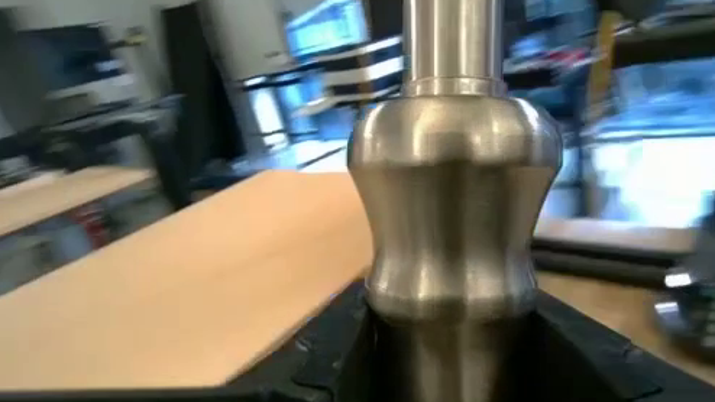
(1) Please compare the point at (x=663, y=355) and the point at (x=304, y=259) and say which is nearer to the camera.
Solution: the point at (x=663, y=355)
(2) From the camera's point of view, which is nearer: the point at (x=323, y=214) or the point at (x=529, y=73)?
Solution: the point at (x=323, y=214)
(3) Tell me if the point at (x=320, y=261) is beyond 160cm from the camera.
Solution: no
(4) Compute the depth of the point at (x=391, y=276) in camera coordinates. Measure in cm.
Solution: approximately 8.1cm
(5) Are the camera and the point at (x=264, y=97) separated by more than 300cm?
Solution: yes
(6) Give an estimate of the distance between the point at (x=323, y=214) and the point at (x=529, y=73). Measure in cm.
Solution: approximately 107.9cm
